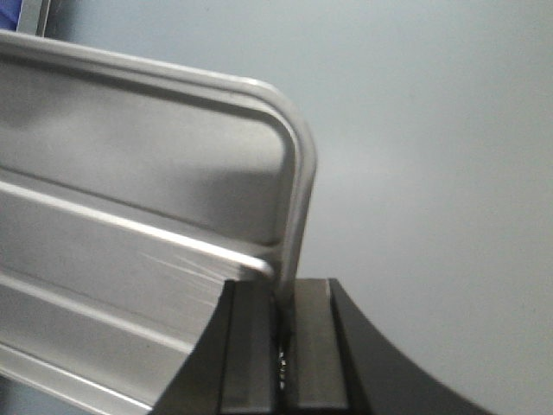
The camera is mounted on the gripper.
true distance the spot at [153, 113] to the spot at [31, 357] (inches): 4
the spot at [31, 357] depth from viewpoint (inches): 6
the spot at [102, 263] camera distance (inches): 6
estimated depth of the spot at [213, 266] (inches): 5
